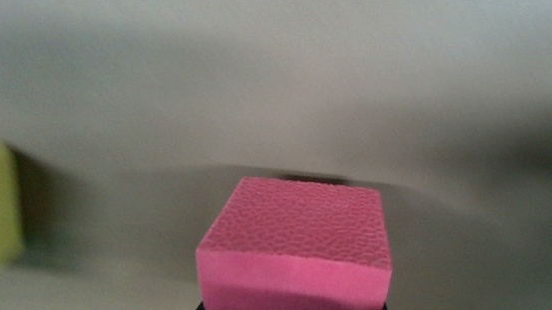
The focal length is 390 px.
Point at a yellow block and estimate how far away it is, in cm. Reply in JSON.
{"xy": [10, 246], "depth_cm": 19.8}
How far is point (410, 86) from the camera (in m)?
0.180
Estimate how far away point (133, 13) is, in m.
0.170
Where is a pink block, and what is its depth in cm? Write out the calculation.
Location: (294, 268)
Edges: (200, 285), (385, 299)
Span in the image = sqrt((385 - 200)^2 + (299 - 285)^2) = 186 px
Actual span ≈ 5.7 cm
Distance = focal length * actual span / span in the image = 390 * 5.7 / 186 = 12.0 cm
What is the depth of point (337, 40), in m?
0.174
